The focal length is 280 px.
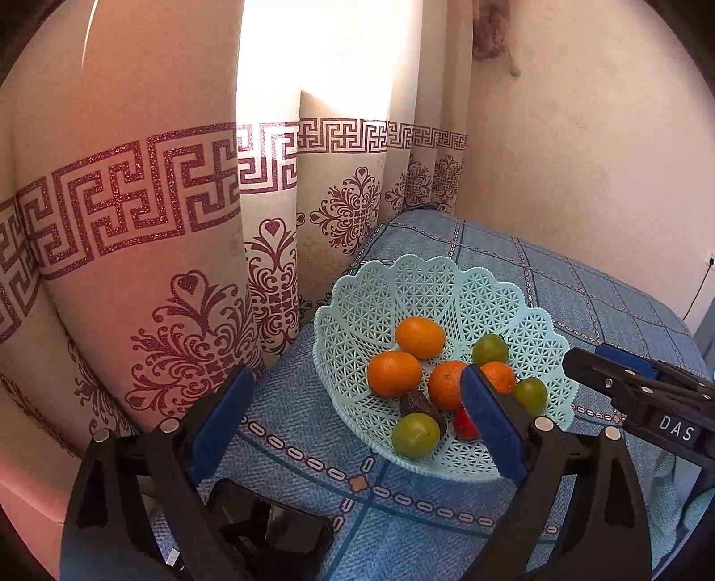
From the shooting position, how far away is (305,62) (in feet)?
0.81

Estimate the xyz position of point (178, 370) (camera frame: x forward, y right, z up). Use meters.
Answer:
(0.143, -0.110, -0.048)

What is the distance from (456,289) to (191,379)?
25.2cm

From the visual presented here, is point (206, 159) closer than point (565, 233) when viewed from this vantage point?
Yes

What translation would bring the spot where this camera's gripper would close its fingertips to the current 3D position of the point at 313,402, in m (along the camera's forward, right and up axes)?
(0.063, -0.030, -0.047)

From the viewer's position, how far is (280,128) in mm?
153

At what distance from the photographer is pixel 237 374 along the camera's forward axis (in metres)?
0.10

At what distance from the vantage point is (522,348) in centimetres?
22.4

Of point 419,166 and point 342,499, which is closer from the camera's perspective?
point 342,499

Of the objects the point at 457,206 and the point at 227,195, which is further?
the point at 457,206

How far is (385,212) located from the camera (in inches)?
20.23

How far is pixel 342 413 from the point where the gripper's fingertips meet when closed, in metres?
0.03

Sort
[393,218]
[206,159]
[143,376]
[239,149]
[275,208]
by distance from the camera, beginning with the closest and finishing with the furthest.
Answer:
1. [206,159]
2. [143,376]
3. [239,149]
4. [275,208]
5. [393,218]

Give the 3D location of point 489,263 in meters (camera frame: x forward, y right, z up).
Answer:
(0.381, 0.204, 0.046)

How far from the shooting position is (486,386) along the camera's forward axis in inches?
3.59

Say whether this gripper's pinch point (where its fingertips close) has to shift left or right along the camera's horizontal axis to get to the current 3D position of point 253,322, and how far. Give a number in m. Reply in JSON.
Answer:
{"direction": "left", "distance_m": 0.070}

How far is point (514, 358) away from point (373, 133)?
32.4cm

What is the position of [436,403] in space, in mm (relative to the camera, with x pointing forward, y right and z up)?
(185, 60, -81)

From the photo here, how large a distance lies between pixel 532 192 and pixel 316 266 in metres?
0.99

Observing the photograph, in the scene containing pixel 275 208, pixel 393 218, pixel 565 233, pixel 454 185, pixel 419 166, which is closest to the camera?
pixel 275 208

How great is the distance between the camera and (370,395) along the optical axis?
0.20m

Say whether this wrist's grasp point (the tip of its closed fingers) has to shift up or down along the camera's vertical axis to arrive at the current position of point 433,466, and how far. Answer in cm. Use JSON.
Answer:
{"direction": "down", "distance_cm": 6.4}

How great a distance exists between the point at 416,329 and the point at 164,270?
18.7cm

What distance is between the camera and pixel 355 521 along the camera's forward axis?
127 millimetres

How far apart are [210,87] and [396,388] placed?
21.3cm

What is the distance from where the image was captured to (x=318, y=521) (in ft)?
0.40

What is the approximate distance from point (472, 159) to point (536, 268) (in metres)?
0.78
